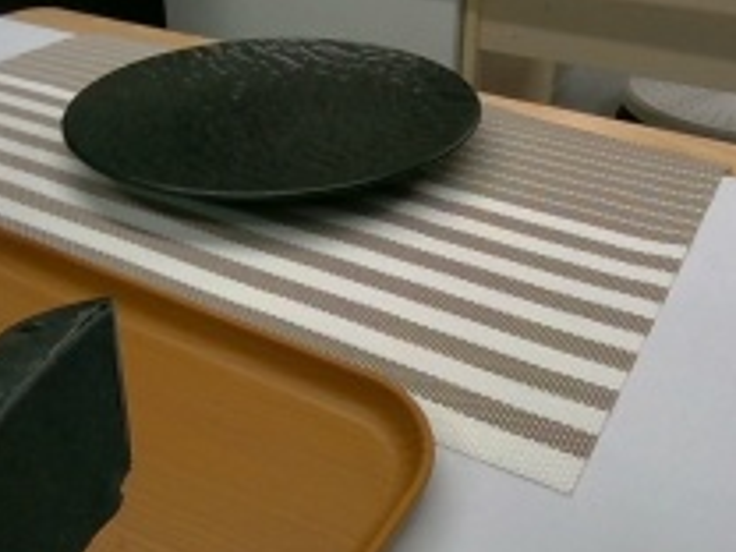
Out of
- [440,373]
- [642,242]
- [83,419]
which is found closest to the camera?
[83,419]

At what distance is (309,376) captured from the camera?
242 millimetres

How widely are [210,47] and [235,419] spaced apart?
0.997ft

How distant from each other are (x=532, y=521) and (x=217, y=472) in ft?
0.28

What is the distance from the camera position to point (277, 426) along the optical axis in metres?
0.23

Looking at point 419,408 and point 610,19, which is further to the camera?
point 610,19

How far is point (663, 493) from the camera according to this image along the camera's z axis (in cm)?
21.1

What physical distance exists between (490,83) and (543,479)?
1508 mm

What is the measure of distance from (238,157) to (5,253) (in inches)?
4.50

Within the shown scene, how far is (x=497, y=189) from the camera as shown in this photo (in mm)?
364

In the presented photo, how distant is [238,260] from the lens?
311 mm

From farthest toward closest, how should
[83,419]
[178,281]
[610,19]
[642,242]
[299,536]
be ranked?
[610,19] → [642,242] → [178,281] → [299,536] → [83,419]

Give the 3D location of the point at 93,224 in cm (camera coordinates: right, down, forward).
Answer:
(-11.8, -2.2, 33.4)

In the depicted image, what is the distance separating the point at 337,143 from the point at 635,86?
1.77 meters

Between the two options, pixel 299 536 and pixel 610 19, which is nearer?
pixel 299 536

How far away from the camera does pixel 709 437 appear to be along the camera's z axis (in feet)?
0.75

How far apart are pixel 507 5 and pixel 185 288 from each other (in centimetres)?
131.4

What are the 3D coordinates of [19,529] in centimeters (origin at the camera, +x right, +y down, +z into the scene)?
(-3.2, 2.3, 7.1)

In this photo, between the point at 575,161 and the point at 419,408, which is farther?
the point at 575,161

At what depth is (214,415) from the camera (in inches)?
9.16

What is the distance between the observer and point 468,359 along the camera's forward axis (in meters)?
0.26

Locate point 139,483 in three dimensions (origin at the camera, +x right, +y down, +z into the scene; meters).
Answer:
(-0.062, 0.057, 0.211)

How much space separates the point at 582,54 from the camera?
4.703ft
